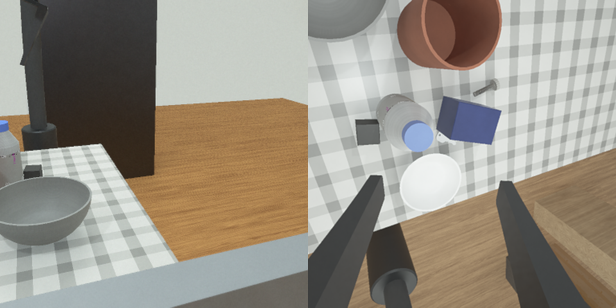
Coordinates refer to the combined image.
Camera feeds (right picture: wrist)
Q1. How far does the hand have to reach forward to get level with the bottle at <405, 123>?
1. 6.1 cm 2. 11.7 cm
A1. 2

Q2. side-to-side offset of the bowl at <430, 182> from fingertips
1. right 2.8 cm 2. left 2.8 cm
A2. 2

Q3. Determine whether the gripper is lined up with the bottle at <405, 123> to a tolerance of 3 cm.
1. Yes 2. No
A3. 2

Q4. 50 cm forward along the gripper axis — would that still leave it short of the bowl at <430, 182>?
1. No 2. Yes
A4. 1

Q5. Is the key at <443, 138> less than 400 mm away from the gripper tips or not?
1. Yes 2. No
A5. 1

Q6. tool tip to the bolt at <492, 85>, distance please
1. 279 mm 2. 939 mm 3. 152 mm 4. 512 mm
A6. 1

